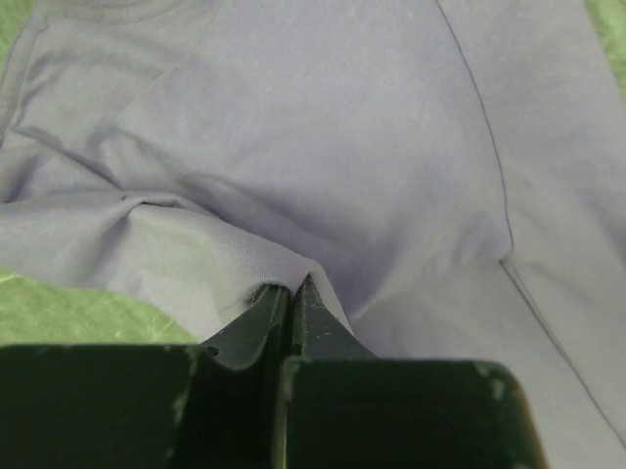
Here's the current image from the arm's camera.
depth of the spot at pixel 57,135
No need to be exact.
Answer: Around 21 cm.
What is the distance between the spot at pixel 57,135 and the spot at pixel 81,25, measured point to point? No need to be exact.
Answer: Around 6 cm.
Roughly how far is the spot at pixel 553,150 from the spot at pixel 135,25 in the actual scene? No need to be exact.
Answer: Around 24 cm.
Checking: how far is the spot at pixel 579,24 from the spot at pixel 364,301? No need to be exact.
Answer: Around 19 cm.
